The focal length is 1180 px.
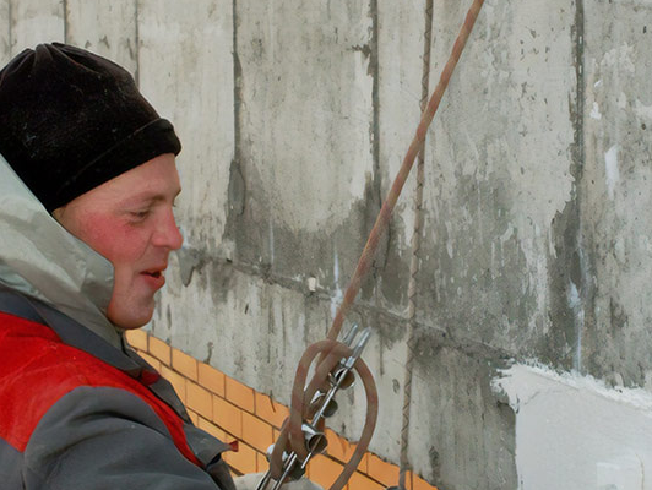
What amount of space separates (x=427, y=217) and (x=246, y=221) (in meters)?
1.21

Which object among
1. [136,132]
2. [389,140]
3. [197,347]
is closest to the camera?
[136,132]

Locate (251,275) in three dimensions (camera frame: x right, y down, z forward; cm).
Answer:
(-24, 10, 392)

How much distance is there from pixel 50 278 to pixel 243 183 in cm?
191

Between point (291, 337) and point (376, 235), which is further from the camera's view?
point (291, 337)

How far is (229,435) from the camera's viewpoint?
448 centimetres

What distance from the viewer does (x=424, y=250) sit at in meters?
2.85

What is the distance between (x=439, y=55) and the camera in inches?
107

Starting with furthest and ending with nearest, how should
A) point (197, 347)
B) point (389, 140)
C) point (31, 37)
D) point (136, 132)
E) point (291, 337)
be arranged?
1. point (31, 37)
2. point (197, 347)
3. point (291, 337)
4. point (389, 140)
5. point (136, 132)

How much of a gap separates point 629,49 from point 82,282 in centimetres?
105

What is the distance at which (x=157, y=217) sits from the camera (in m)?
2.28

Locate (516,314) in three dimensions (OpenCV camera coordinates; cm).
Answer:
(40, 15, 249)

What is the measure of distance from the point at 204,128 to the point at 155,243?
203 cm

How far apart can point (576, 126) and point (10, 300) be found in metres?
1.09

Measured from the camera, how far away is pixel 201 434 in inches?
84.9

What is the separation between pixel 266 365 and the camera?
3.84 meters

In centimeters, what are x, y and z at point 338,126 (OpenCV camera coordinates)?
(4, -32, 328)

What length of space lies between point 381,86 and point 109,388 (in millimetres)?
1464

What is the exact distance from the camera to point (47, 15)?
585 cm

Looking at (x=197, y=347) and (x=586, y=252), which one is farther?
(x=197, y=347)

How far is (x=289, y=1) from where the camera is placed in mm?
3552

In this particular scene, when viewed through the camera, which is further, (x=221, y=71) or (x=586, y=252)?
(x=221, y=71)

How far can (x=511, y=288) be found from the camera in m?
2.50
